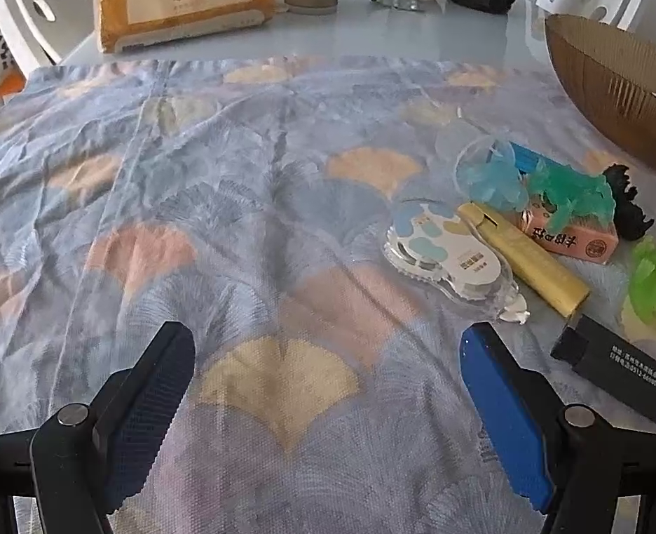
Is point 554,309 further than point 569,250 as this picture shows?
No

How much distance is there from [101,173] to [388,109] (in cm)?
20.0

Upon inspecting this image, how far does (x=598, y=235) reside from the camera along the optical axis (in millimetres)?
192

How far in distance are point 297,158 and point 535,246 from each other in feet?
0.463

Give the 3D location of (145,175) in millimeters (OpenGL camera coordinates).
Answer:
(-104, 50, -225)

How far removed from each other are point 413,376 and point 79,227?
6.86 inches

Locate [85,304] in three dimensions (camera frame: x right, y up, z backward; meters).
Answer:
(-0.104, -0.019, -0.165)

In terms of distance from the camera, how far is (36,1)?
0.432 meters

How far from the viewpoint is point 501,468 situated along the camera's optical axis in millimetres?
133

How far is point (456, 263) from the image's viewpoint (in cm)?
17.9

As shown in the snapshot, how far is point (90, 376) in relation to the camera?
0.143 metres

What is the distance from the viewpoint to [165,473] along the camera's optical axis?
12.4 centimetres

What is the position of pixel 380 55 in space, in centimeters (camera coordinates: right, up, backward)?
(5.1, 20.1, -37.5)

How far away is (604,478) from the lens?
0.188 ft

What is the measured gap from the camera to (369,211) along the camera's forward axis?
21.9 centimetres

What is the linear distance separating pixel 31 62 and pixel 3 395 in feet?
1.677

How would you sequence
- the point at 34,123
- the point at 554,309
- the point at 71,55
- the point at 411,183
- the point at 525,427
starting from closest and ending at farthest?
the point at 525,427 < the point at 554,309 < the point at 411,183 < the point at 34,123 < the point at 71,55

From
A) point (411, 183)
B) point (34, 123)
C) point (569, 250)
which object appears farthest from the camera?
point (34, 123)

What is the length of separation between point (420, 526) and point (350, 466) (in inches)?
1.23

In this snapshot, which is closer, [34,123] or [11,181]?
[11,181]

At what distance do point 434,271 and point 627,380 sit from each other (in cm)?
9.9

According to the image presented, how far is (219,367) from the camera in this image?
15.3cm
